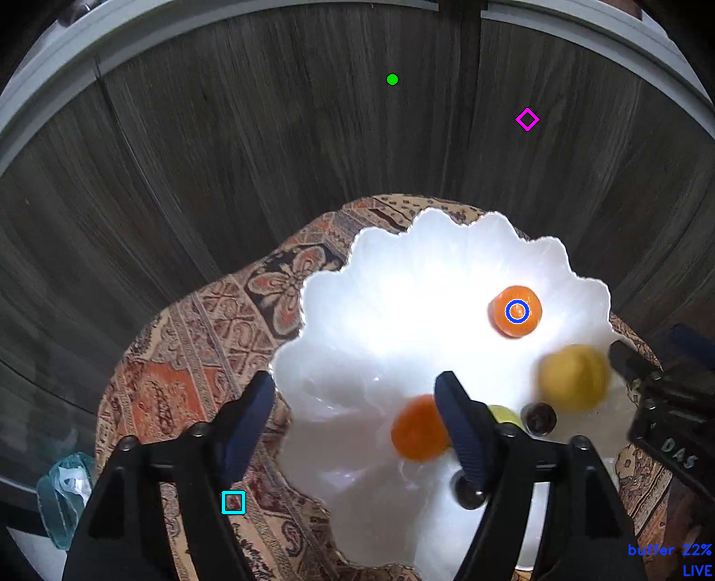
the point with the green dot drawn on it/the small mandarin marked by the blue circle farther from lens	The point with the green dot drawn on it.
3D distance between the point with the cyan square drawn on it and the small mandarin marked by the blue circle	28.1 cm.
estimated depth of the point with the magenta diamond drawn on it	24.9 cm.
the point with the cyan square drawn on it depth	16.2 cm.
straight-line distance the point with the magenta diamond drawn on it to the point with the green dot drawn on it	18.8 cm.
